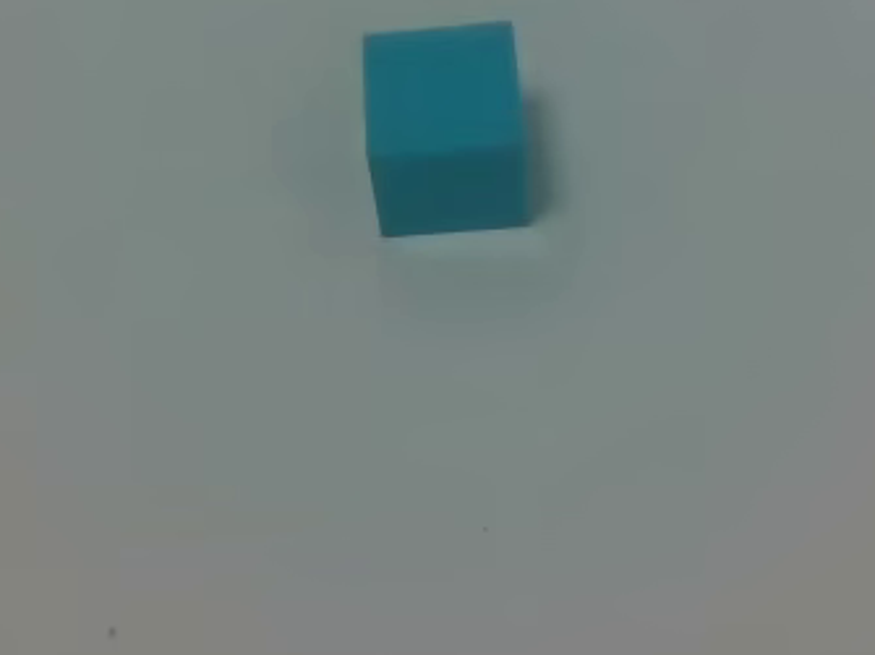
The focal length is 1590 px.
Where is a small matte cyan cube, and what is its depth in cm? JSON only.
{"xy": [447, 129], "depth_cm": 40.8}
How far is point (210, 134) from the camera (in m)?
0.465
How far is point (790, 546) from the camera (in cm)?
37.5
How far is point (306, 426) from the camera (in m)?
0.404
